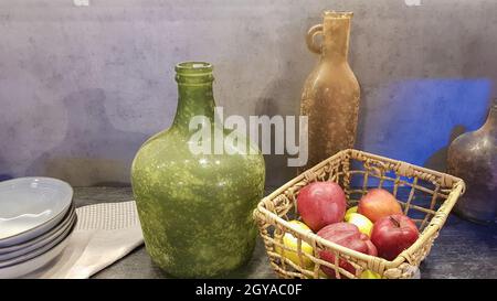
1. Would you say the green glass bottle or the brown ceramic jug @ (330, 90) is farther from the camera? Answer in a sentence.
Looking at the green glass bottle and the brown ceramic jug @ (330, 90), the one further back is the brown ceramic jug.
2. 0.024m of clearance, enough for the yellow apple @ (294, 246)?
no
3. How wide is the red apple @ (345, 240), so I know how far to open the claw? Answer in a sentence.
Measured across, the red apple @ (345, 240) comes to 0.068m.
